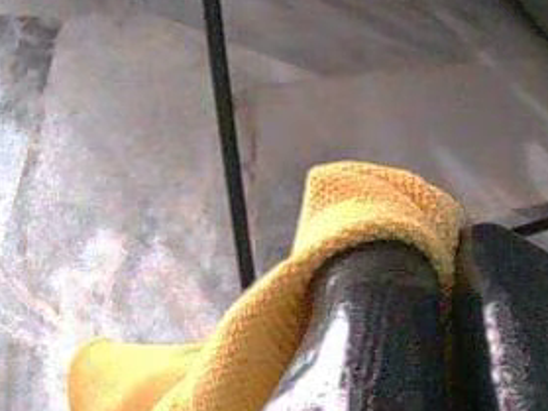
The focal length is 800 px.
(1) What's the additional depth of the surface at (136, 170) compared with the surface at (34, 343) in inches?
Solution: 6.3 inches
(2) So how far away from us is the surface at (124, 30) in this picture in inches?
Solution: 48.2 inches
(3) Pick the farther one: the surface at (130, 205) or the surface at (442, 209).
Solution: the surface at (130, 205)
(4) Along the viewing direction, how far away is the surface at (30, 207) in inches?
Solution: 39.7 inches
